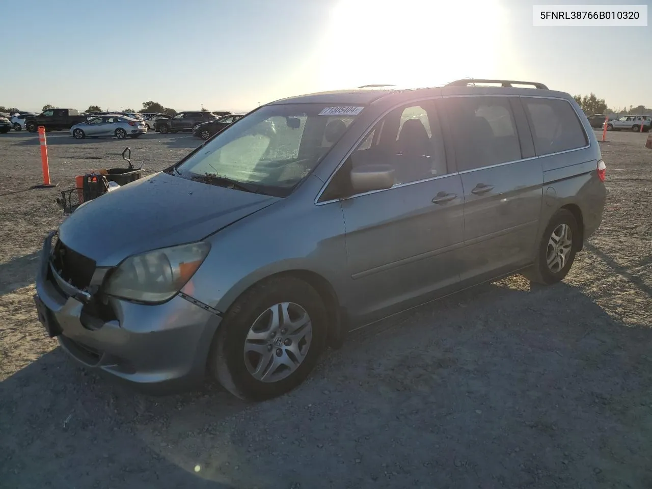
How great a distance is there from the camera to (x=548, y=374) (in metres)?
3.42

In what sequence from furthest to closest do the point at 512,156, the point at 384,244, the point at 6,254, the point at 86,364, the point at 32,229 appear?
the point at 32,229 > the point at 6,254 > the point at 512,156 > the point at 384,244 > the point at 86,364

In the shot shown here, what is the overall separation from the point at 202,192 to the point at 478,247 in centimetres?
214

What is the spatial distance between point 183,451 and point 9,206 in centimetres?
760

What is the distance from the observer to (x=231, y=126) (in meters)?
4.42

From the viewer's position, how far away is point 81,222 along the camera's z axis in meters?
3.20

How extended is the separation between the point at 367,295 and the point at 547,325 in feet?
5.56

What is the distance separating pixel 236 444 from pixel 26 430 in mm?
1152

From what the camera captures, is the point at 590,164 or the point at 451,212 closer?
the point at 451,212

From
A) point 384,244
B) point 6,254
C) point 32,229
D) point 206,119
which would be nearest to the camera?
point 384,244

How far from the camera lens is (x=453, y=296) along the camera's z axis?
471 centimetres

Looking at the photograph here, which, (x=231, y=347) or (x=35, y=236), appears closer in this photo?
(x=231, y=347)

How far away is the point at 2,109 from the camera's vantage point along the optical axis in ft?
217

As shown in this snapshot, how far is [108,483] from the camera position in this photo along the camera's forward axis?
2.44 metres

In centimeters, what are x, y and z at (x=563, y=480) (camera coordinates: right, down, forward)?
(113, 112, 246)

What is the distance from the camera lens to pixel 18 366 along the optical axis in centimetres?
342

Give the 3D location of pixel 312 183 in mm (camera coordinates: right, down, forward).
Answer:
(-83, -373, 3168)

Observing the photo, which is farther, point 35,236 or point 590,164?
point 35,236

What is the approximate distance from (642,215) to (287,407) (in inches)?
288

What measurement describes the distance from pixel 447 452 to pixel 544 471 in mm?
459

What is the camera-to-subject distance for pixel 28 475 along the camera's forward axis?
8.11 feet

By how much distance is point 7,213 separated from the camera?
314 inches

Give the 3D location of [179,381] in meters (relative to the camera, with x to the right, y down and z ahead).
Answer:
(-0.78, 0.73, 2.74)
